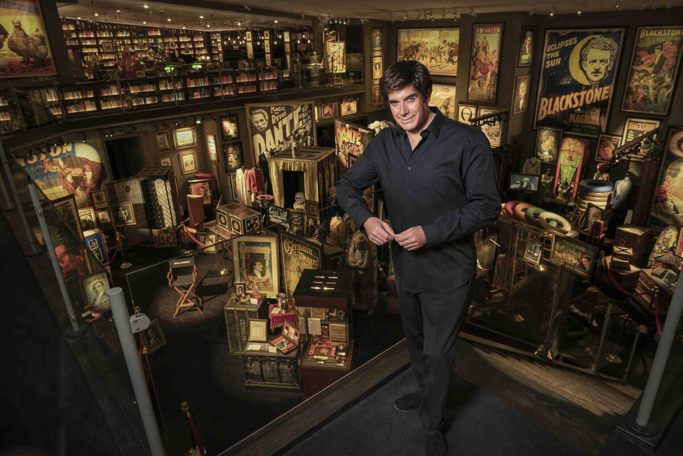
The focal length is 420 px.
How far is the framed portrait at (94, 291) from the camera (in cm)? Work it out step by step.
Endpoints: (98, 272), (98, 312)
Real size ≈ 23.0 cm
Apparent size = 312 − 272 = 40 px
Distance = focal length × real size / apparent size = 420 × 23.0 / 40 = 241.5 cm
